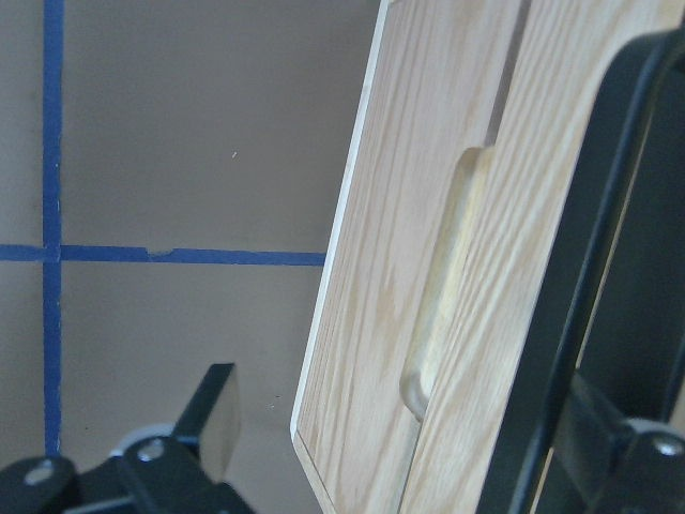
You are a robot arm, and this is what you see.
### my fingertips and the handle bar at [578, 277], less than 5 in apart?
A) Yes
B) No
A

